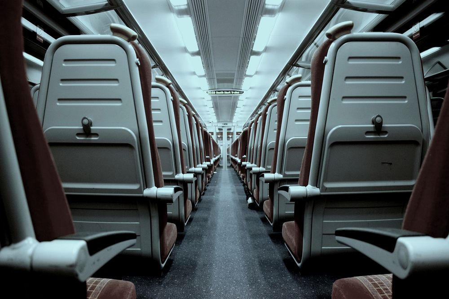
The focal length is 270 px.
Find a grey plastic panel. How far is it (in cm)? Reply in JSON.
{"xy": [355, 113], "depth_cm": 115.7}
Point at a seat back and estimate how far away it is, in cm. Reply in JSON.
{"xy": [105, 137], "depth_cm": 117.4}
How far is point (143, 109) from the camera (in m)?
1.190
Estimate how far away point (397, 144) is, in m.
1.171
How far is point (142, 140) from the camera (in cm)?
119.1
